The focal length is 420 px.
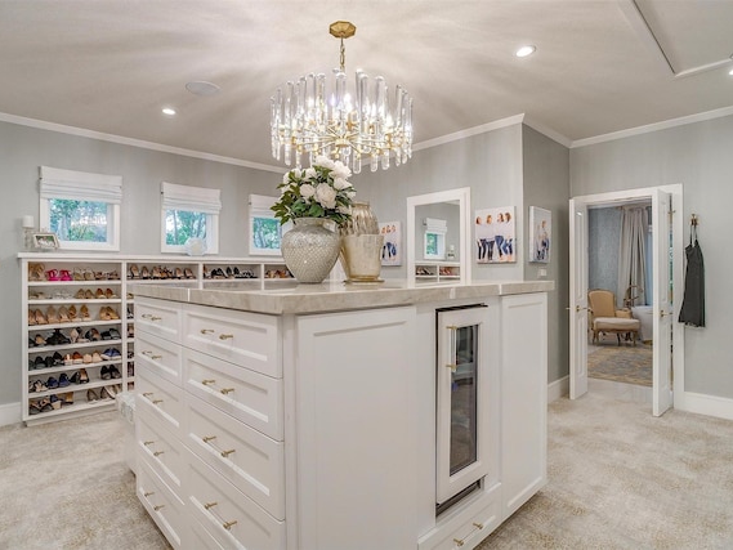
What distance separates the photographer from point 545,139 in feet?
14.0

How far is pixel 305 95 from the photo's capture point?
2.71m

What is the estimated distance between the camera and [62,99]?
341cm

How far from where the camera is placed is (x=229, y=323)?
1.38m

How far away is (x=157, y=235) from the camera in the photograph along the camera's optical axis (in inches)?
185

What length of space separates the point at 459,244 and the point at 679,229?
2050mm

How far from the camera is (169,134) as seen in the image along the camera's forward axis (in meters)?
4.30

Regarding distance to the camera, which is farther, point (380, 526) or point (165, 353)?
point (165, 353)

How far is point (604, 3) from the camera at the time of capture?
222 centimetres

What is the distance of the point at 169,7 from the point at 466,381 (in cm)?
244

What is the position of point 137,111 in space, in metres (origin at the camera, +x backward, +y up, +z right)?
(-3.68, 1.44, -2.01)

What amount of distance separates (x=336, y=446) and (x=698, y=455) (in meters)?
3.06

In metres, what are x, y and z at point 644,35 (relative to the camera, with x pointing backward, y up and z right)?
(-2.52, 1.44, 1.67)

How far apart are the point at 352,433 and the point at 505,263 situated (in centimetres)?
316

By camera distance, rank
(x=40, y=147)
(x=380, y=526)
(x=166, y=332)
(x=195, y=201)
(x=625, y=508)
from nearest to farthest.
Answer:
(x=380, y=526) → (x=166, y=332) → (x=625, y=508) → (x=40, y=147) → (x=195, y=201)

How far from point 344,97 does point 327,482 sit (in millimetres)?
2219

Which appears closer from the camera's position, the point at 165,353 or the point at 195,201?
the point at 165,353

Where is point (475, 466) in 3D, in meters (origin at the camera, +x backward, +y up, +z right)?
(-1.81, -0.83, 0.47)

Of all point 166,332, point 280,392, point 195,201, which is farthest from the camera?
point 195,201

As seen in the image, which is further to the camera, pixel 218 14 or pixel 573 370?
pixel 573 370

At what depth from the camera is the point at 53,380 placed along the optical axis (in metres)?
3.86

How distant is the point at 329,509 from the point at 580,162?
461 centimetres

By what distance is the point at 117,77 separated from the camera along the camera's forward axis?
3048mm
